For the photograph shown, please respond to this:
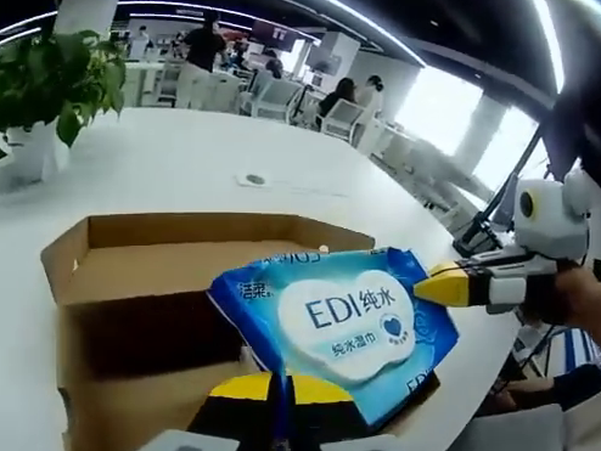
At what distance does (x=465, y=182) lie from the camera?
3595 mm

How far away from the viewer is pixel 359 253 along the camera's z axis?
0.624 ft

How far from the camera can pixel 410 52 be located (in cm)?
391.3

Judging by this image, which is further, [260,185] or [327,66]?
[327,66]

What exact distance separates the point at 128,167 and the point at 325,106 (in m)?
2.811

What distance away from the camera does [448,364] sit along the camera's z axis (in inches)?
12.82

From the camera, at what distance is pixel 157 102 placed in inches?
91.45

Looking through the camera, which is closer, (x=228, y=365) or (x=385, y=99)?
(x=228, y=365)

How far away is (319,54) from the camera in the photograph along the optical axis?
3.021 metres

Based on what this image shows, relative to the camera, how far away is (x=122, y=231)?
0.256 m

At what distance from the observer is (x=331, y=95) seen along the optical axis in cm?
277.9

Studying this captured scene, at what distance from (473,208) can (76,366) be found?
237.5 centimetres

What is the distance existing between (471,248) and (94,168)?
3.522ft

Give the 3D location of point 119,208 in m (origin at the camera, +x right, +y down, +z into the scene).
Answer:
(-0.282, -0.035, 0.331)

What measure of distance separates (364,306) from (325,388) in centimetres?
7.8

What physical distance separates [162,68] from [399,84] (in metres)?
4.573

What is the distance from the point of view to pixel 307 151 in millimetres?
871

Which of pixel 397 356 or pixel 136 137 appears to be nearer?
pixel 397 356

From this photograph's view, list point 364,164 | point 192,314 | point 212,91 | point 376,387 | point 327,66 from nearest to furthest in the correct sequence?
point 376,387 → point 192,314 → point 364,164 → point 212,91 → point 327,66

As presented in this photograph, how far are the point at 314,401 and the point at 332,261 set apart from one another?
10.6 centimetres

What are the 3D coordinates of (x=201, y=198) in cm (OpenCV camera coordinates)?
(-17.3, -5.0, 42.6)

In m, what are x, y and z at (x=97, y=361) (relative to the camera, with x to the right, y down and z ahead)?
(-0.179, 0.115, 0.150)

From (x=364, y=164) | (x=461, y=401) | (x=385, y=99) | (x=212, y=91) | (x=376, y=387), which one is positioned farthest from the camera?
(x=385, y=99)
